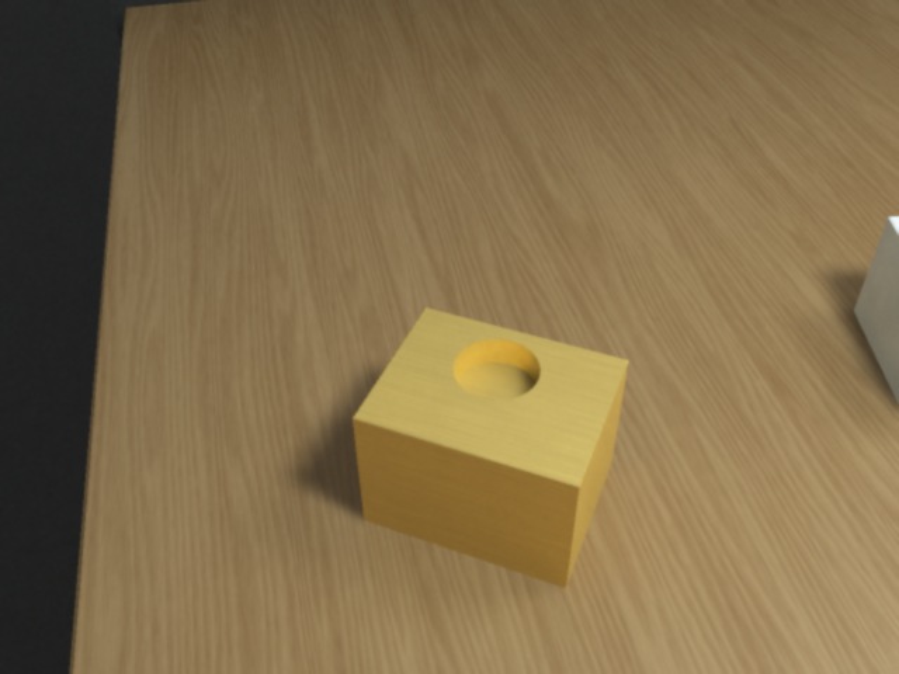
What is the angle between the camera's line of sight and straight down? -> 48 deg.
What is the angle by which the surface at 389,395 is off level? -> 0 deg.
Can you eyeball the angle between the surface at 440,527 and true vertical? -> 0 deg.
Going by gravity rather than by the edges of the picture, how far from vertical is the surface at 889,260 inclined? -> 0 deg.
